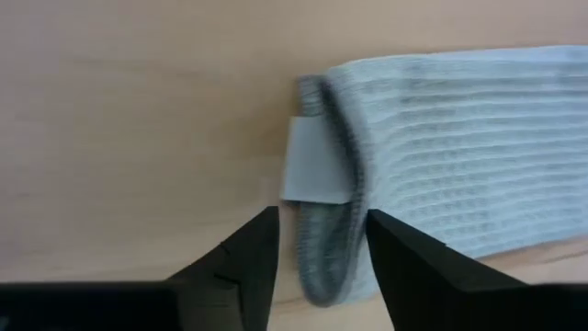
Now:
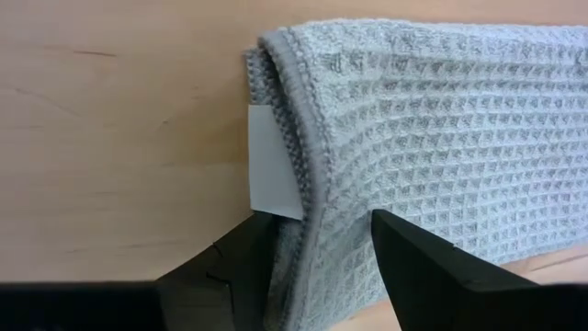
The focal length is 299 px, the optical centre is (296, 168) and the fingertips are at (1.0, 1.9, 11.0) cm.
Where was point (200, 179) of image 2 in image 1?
[254, 168]
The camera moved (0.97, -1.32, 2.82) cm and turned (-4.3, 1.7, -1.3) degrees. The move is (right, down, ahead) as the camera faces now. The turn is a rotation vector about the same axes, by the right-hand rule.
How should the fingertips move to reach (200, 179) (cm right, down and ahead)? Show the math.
Match in image 1: (254, 168)
Lens distortion: small
Without the rotation = (254, 168) rotated by (4.3, -1.7, 1.3) degrees = (245, 144)
Shift in x = 245 - 200 = 45 px
Pixels from centre = 245 - 296 = -51 px
Depth = (focal length * move right - pixels from centre * move ahead) / shift = (299 * 0.97 - (-51) * 2.82) / 45 = (290.03 - (-143.82)) / 45 = 433.85 / 45 = 9.6 cm
Right of the camera = (x - centre x) * depth / focal length = (200 - 296) * 9.6 / 299 = -3.1 cm
Down from the camera = (y - centre y) * depth / focal length = (179 - 168) * 9.6 / 299 = 0.4 cm
Offset = (right, down, depth) - fingertips = (-3.1, 0.4, 9.6) - (1.0, 1.9, 11.0) = (-4.1, -1.5, -1.4) cm
Between the fingers? no
